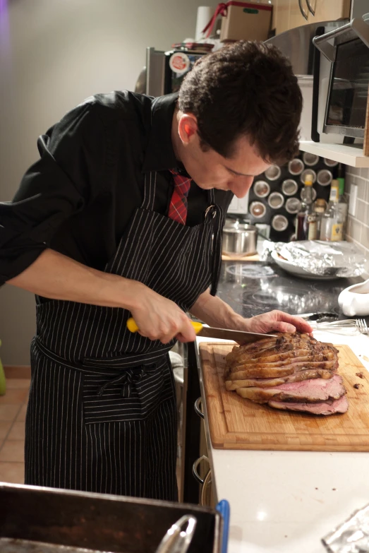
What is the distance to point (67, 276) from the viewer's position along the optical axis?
122 cm

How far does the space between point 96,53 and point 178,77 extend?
0.94m

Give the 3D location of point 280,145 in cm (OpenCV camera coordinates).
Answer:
(19, -25, 108)

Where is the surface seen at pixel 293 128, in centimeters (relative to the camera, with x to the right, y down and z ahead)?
(21, -29, 108)

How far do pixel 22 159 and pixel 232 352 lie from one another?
2616 mm

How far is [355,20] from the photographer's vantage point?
144cm

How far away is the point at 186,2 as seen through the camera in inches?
136

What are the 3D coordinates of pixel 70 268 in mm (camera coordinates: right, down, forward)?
(-250, -17, 1223)

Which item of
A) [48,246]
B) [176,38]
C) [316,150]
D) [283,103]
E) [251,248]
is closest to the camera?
[283,103]

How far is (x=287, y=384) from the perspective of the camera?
1312mm

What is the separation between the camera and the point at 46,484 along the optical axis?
1485 millimetres

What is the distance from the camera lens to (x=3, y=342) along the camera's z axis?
389 centimetres

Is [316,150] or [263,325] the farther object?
[316,150]

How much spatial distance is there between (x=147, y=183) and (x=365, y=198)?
159 cm

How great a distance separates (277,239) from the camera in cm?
318

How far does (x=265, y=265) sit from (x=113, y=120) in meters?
1.56

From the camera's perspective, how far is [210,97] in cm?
107

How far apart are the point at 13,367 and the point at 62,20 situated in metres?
2.31

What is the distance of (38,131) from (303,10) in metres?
2.03

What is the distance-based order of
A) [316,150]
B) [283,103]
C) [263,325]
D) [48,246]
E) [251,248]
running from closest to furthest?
[283,103] → [48,246] → [263,325] → [316,150] → [251,248]

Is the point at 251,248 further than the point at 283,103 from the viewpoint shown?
Yes

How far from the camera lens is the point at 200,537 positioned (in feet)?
2.28

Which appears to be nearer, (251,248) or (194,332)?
(194,332)
